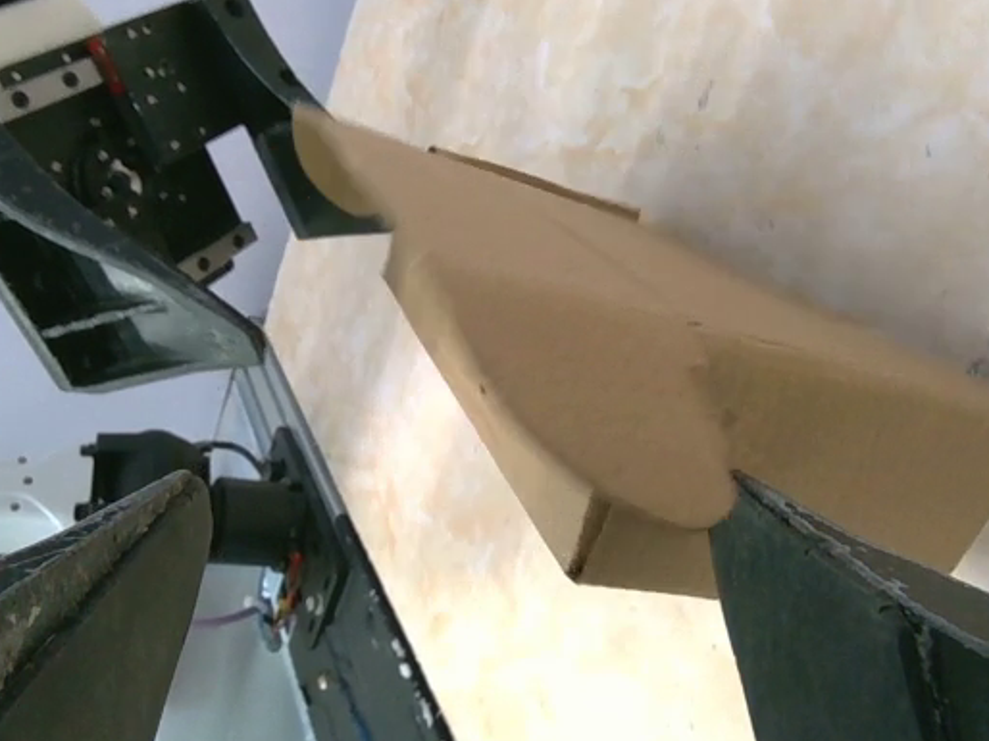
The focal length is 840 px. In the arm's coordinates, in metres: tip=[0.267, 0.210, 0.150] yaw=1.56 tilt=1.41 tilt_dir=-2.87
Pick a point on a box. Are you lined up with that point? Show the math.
Box: pixel (645, 376)
Going straight down, the gripper lands at: (916, 553)
Offset right in the picture: about 0.028 m (as if seen from straight overhead; perspective puts the point's pixel left of the landing spot)
Offset up in the picture: about 0.016 m
Picture right, in the arm's axes = (cos(yaw), sin(yaw)) = (cos(1.56), sin(1.56)) = (0.011, 1.000)
Picture up, in the arm's axes = (-sin(yaw), cos(yaw)) = (-1.000, 0.011)
Move = offset right * picture right + offset up * picture up = 0.028 * (0.011, 1.000) + 0.016 * (-1.000, 0.011) = (-0.016, 0.028) m
Target = tip + move = (0.267, 0.210) + (-0.016, 0.028) = (0.251, 0.238) m
Distance to move = sqrt((-0.016)^2 + 0.028^2) = 0.032 m
Lined up (within 0.02 m)? 0.032 >= 0.02, so no
